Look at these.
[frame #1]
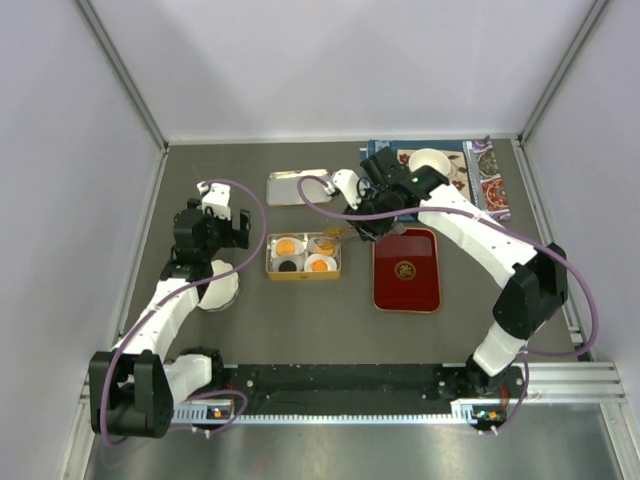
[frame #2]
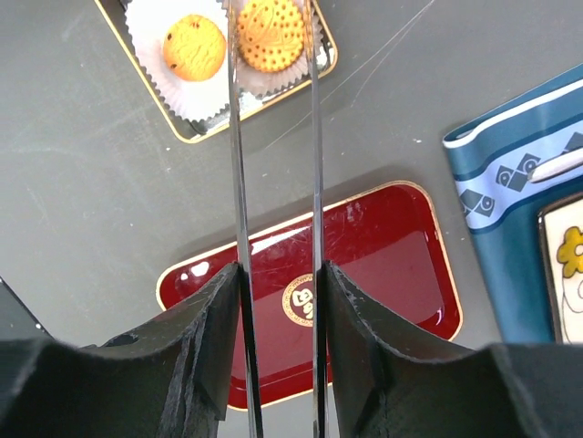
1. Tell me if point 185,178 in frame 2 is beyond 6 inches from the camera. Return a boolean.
True
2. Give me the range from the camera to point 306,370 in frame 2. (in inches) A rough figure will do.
14 inches
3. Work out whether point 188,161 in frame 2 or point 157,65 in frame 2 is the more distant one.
Point 188,161 in frame 2
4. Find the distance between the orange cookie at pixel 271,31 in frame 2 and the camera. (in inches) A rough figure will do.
9 inches
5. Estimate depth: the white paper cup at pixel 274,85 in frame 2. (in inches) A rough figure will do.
10 inches
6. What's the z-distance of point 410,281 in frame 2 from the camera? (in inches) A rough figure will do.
13 inches
